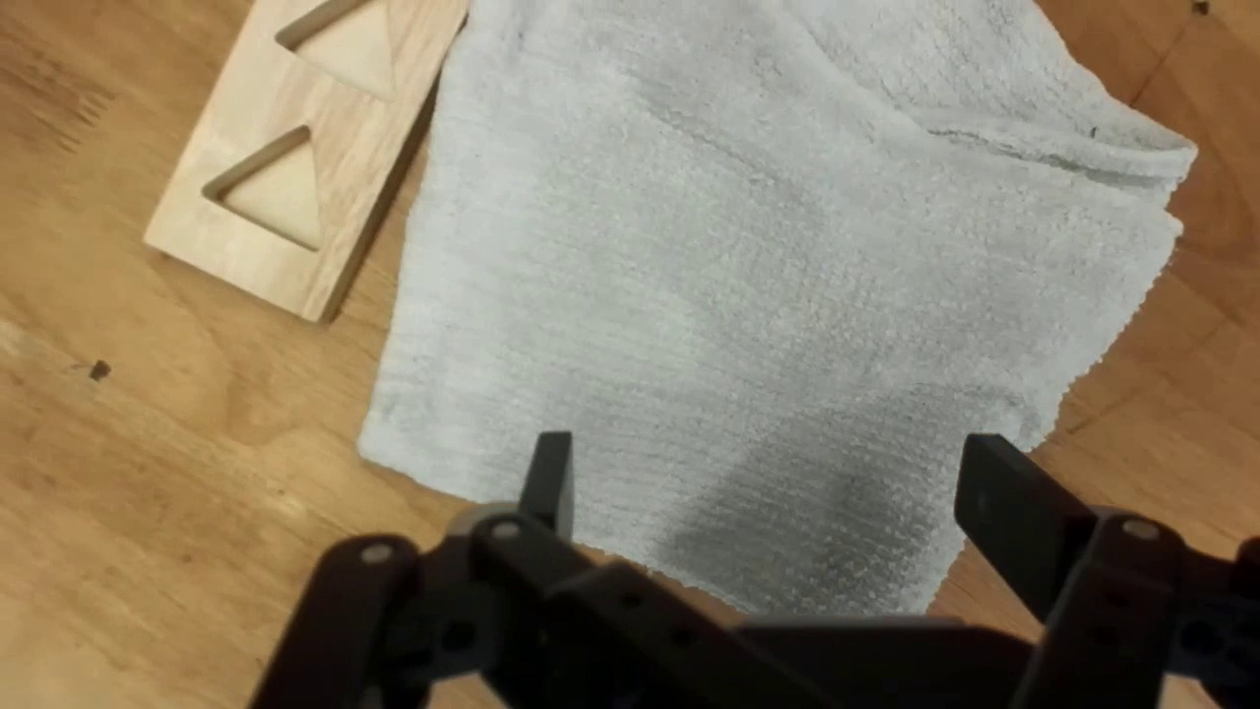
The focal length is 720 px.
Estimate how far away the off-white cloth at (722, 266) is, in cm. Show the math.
Physical size: about 22.5 cm
Edge pixels: (419, 196), (1101, 354)
Size in the image = sqrt((1101 - 419)^2 + (354 - 196)^2) = 700 px
Depth = focal length * physical size / size in the image = 720 * 22.5 / 700 = 23.1 cm
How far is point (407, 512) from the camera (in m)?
0.232
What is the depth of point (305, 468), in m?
0.228
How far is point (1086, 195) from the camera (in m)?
0.230
